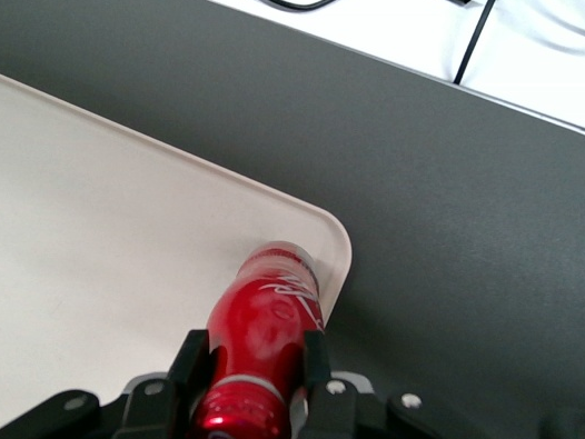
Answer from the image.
**Question:** I need to know which is nearer the camera, point (0, 432) or the cream tray at pixel (49, 229). Return JSON.
**Answer:** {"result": "point (0, 432)"}

**Question:** From the camera, how far is the small red coke bottle at pixel (263, 329) in cm? Return JSON.
**Answer:** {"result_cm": 14.4}

**Question:** Tell me the distance between the small red coke bottle at pixel (263, 329) and point (565, 292). Answer in cm. Return JSON.
**Answer:** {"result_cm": 26.8}

**Question:** How much distance separates the camera from point (565, 292) in cm? Return JSON.
**Answer:** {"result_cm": 31.5}

